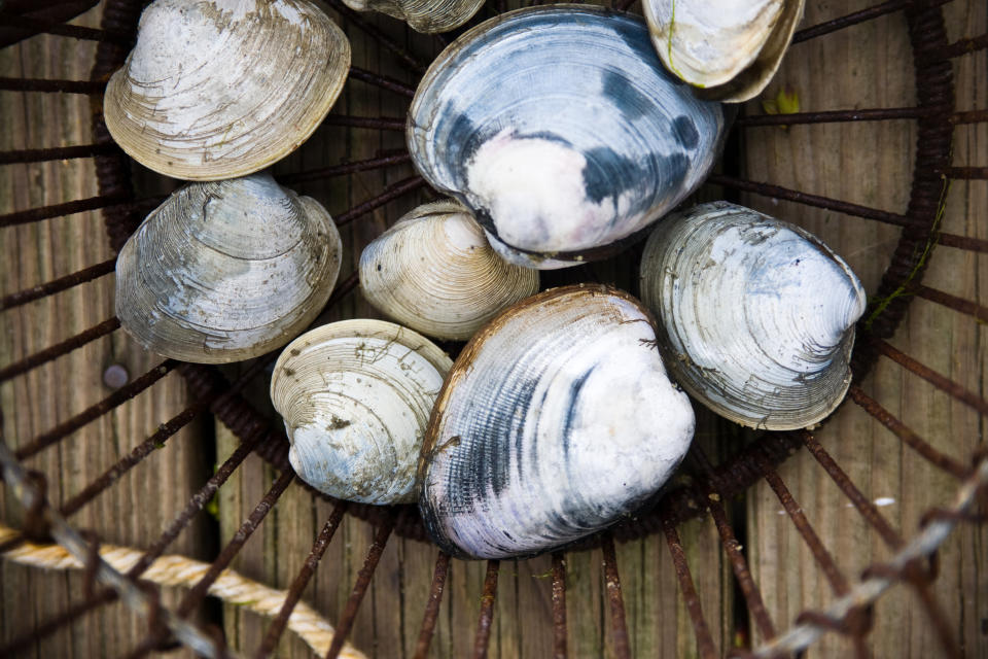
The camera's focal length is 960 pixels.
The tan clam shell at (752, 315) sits 30.7 centimetres from the camera.
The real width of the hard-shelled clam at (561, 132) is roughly 9.7 centimetres.
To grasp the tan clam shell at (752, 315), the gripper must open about 8.3 centimetres.
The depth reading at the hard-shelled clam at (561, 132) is 29.3 centimetres.
